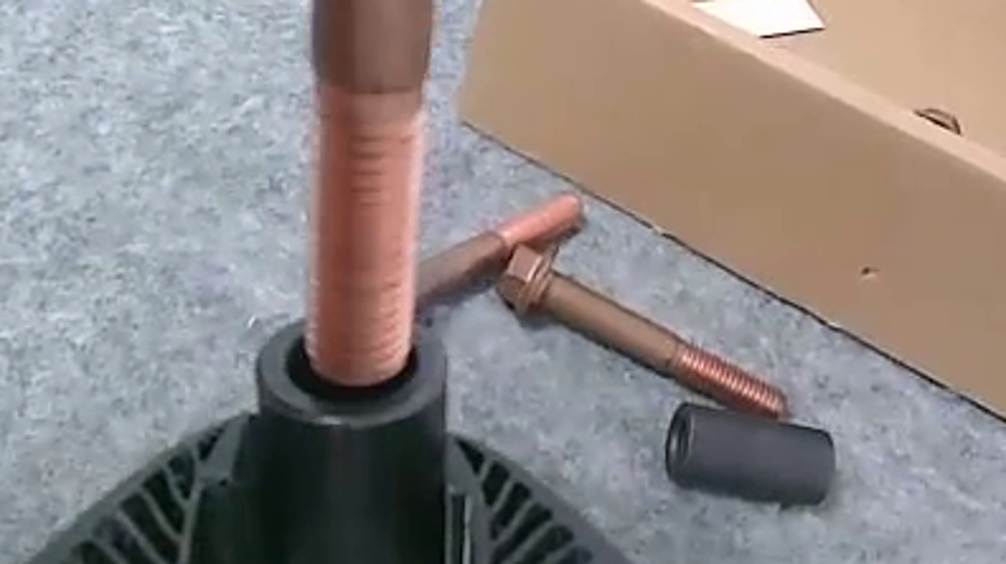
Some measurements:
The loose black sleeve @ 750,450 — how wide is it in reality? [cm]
2.0cm
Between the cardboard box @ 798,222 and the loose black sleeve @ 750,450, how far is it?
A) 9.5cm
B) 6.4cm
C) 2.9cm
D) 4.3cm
B
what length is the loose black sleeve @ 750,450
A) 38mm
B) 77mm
A
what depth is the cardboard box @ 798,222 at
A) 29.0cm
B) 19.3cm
A
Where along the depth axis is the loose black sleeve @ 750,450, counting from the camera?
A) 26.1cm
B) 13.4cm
A
